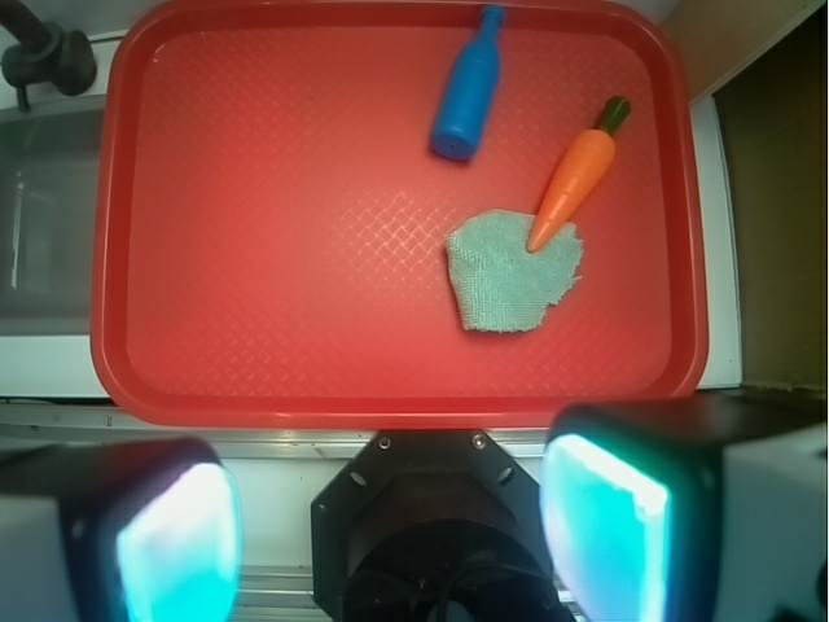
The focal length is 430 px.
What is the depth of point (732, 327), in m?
0.302
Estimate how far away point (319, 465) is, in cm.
29.7
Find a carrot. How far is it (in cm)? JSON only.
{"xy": [586, 162], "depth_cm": 28.3}
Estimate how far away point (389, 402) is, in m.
0.286
